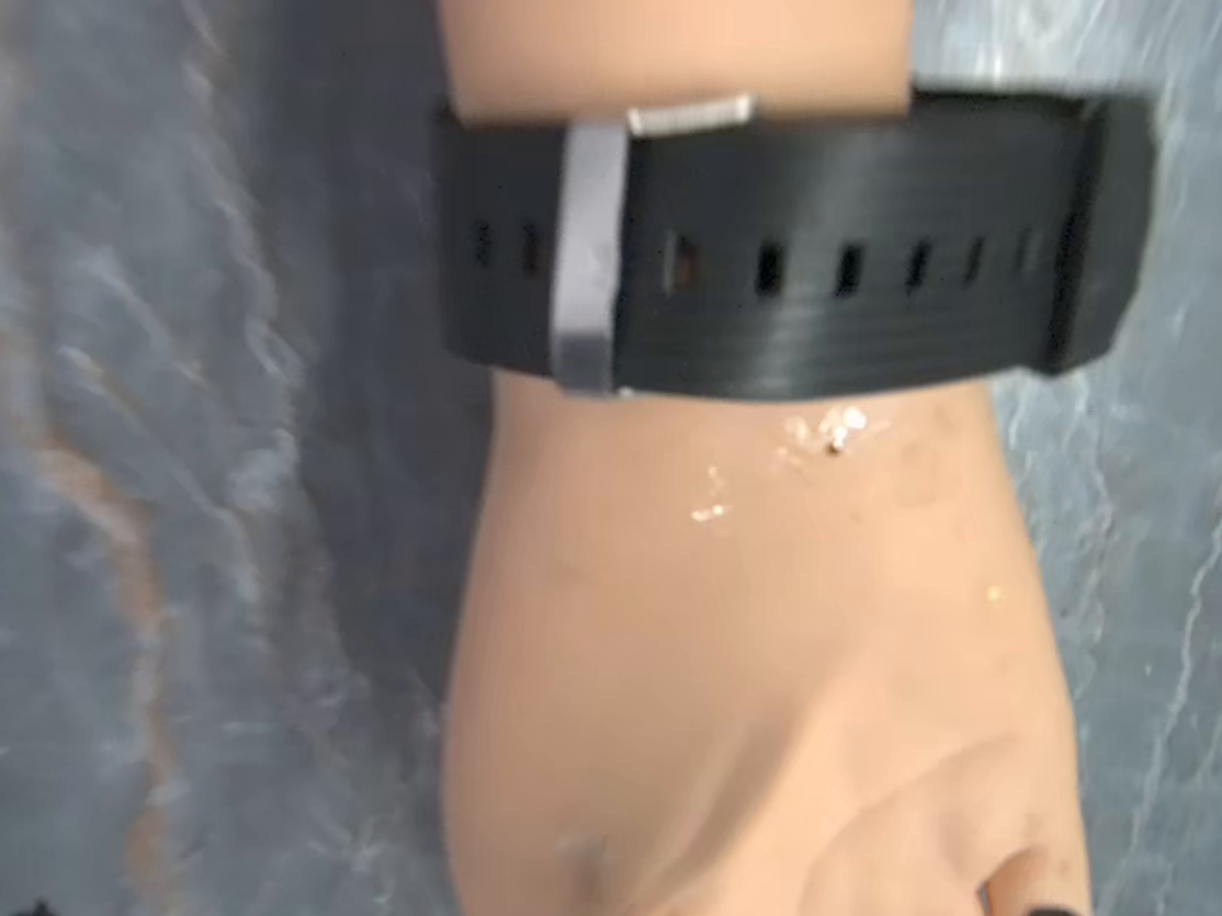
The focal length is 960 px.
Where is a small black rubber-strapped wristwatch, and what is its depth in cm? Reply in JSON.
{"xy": [701, 252], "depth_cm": 8.7}
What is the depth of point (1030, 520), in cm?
15.8
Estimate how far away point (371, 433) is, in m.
0.15
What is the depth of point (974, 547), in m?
0.11
